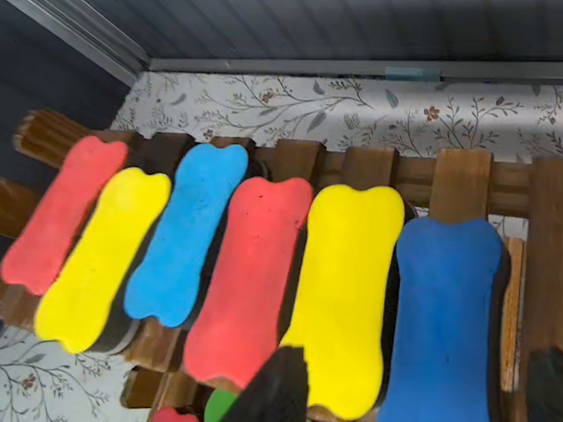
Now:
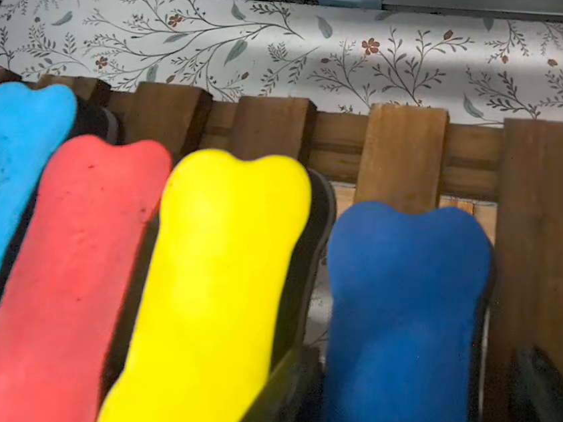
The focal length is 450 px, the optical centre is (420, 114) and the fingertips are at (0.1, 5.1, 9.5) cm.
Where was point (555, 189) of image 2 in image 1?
out of view
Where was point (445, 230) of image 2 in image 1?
[474, 232]
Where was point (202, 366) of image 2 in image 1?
[340, 321]
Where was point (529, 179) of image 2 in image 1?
[551, 199]
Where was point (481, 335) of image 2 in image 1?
[501, 299]
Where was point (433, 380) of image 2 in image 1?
[466, 327]
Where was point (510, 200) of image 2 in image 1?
[537, 215]
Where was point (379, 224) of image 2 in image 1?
[430, 230]
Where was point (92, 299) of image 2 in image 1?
[267, 280]
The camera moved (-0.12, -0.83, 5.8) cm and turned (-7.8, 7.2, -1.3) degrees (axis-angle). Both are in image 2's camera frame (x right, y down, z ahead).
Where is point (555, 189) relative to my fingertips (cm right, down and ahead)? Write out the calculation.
In image 1: out of view, so can't triangulate
Depth ≈ 12.1 cm
Right of the camera = (x - centre x) × depth / focal length = (555 - 420) × 12.1 / 450 = 3.6 cm
Down from the camera = (y - centre y) × depth / focal length = (189 - 114) × 12.1 / 450 = 2.0 cm
Offset = (right, down, depth) - fingertips = (3.6, 2.0, 12.1) - (0.1, 5.1, 9.5) = (3.5, -3.1, 2.6) cm
Is that point where the fingertips would close? no
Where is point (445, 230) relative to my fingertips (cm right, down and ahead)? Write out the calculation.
In image 1: (474, 232)
Lens distortion: small
Without the rotation = (474, 232) rotated by (7.8, -7.2, 1.3) degrees = (415, 168)
Parallax in y = 168 - 230 = -62 px
Pixels from centre = 168 - 114 = 54 px
Depth = (focal length × move down - pixels from centre × move ahead) / parallax = (450 × (-0.83) - 54 × 5.8) / (-62) = (-373.5 - 313.2) / (-62) = -686.7 / (-62) = 11.1 cm
Right of the camera ≈ 0.6 cm
Down from the camera ≈ 2.7 cm
Offset = (right, down, depth) - fingertips = (0.6, 2.7, 11.1) - (0.1, 5.1, 9.5) = (0.5, -2.4, 1.6) cm
Is that point where the fingertips would close? no
